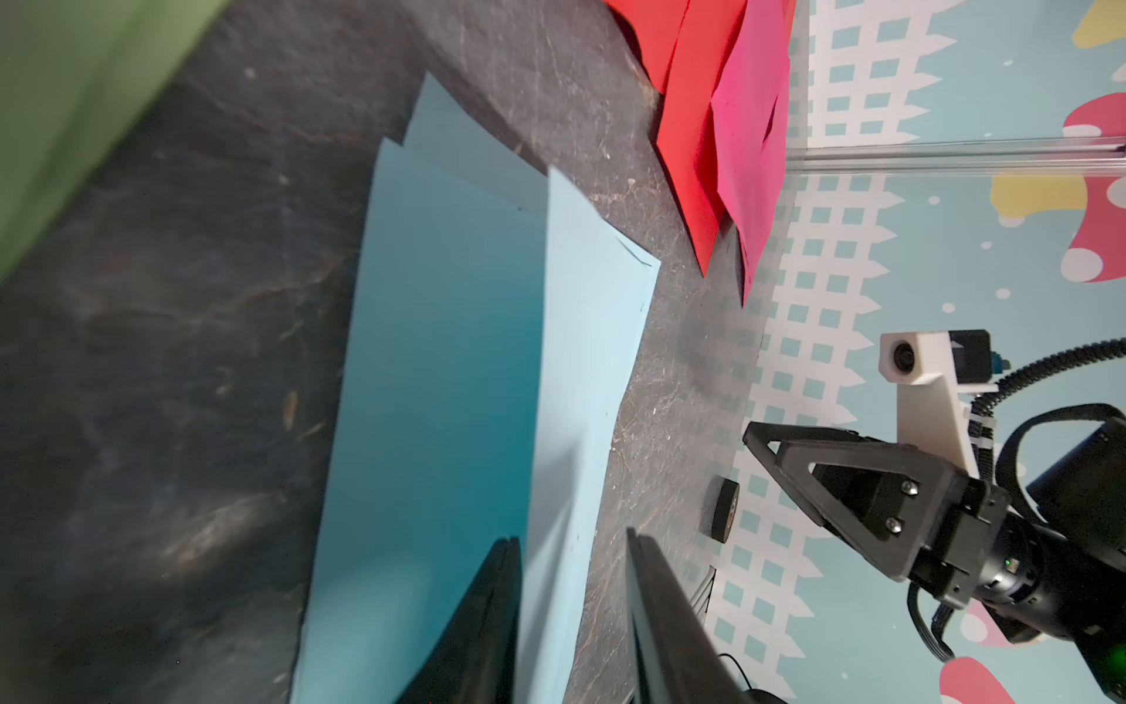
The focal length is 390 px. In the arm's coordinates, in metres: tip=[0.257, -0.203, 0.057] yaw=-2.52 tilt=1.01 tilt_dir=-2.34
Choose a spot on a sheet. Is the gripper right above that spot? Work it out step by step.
Sheet: pixel (752, 91)
Where the gripper would land: (447, 497)
Offset right in the picture ≈ 0.301 m
Offset up in the picture ≈ 0.154 m
Picture right, in the arm's axes = (cos(yaw), sin(yaw)) = (cos(-2.52), sin(-2.52)) = (-0.813, -0.582)
Picture up, in the arm's axes = (-sin(yaw), cos(yaw)) = (0.582, -0.813)
Move = offset right × picture right + offset up × picture up = 0.301 × (-0.813, -0.582) + 0.154 × (0.582, -0.813) = (-0.155, -0.300) m
Target = tip + move = (0.257, -0.203) + (-0.155, -0.300) = (0.102, -0.503) m
Length of the move = √((-0.155)² + (-0.300)²) = 0.338 m
Lined up (within 0.02 m)? 0.338 ≥ 0.02, so no
